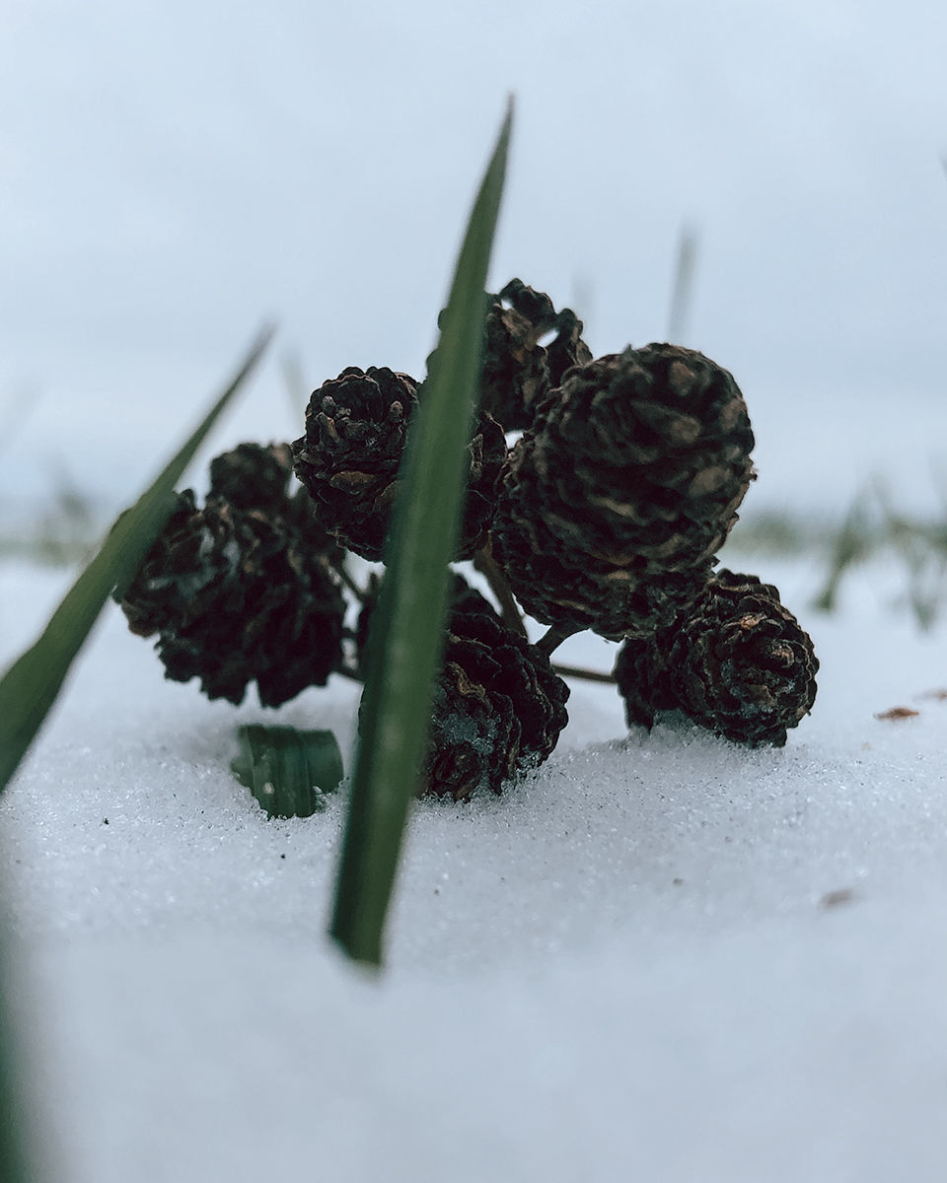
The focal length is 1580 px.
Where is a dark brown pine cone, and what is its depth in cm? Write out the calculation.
Pixel: (625, 491)
Opposite edges: (551, 623), (700, 354)
Size in the image = √((700 − 551)² + (623 − 354)²) = 308 px
True size ≈ 1.8 cm
Depth = focal length × true size / size in the image = 1580 × 1.8 / 308 = 9.2 cm
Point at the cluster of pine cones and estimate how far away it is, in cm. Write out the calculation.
Pixel: (525, 525)
Opposite edges: (146, 563), (770, 587)
Size in the image = √((770 − 146)² + (587 − 563)²) = 624 px
True size ≈ 4.0 cm
Depth = focal length × true size / size in the image = 1580 × 4.0 / 624 = 10.1 cm
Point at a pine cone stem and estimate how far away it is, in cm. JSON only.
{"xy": [499, 590], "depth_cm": 10.7}
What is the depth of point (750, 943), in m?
0.077
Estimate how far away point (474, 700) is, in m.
0.098
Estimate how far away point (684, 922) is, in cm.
7.9
